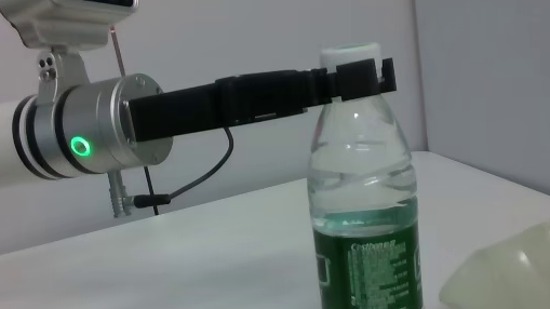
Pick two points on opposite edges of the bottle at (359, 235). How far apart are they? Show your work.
Real size ≈ 5.6 cm
Edges: (315, 238), (417, 232)
Size in pixels = √((417 − 315)² + (238 − 232)²) = 102 px
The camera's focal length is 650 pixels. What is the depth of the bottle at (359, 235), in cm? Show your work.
Distance from the camera = focal length × real size ÷ size in pixels = 650 × 5.6 ÷ 102 = 35.7 cm
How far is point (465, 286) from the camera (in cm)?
40.4
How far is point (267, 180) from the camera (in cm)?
83.5
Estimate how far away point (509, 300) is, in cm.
41.7
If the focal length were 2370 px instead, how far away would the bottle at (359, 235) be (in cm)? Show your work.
Distance from the camera = focal length × real size ÷ size in pixels = 2370 × 5.6 ÷ 102 = 130.1 cm
